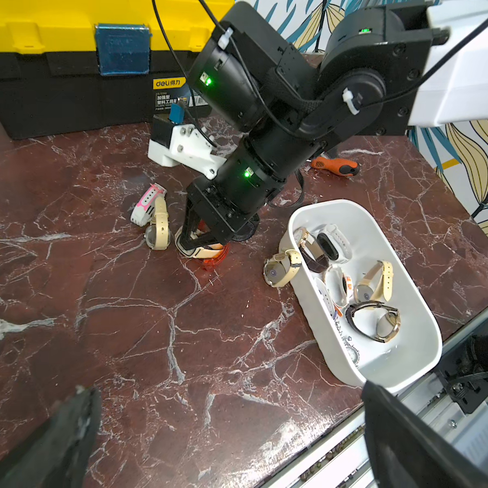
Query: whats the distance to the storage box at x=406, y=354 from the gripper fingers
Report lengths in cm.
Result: 40.2 centimeters.
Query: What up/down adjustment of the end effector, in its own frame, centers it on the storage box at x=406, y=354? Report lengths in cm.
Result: 22.2 centimeters down.
